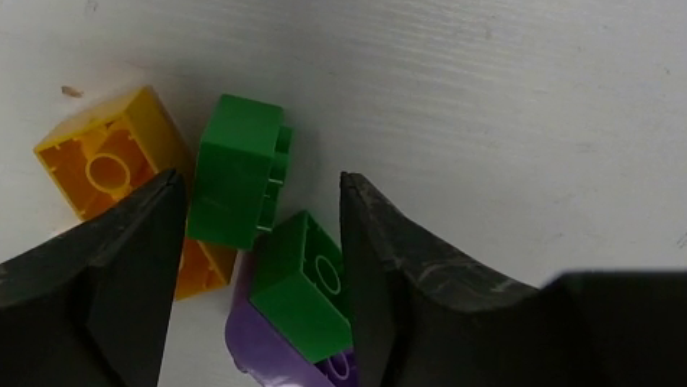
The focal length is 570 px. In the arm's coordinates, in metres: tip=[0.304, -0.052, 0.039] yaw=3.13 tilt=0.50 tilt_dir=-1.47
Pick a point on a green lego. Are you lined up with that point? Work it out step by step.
Green lego: at (241, 166)
Spot straight below the gripper: (260, 184)
Offset right in the image ≈ -0.005 m
Offset up in the image ≈ 0.006 m
Image right, in the arm's axes = (cos(yaw), sin(yaw)) = (cos(3.13), sin(3.13)) = (-1.000, 0.012)
Image up, in the arm's axes = (-sin(yaw), cos(yaw)) = (-0.012, -1.000)
Move = offset right · image right + offset up · image up = -0.005 · (-1.000, 0.012) + 0.006 · (-0.012, -1.000) = (0.005, -0.006) m
Goal = tip + move = (0.304, -0.052) + (0.005, -0.006) = (0.309, -0.058) m
Distance to move = √(0.005² + (-0.006)²) = 0.008 m
Lined up (within 0.02 m)? 0.008 < 0.02, so yes
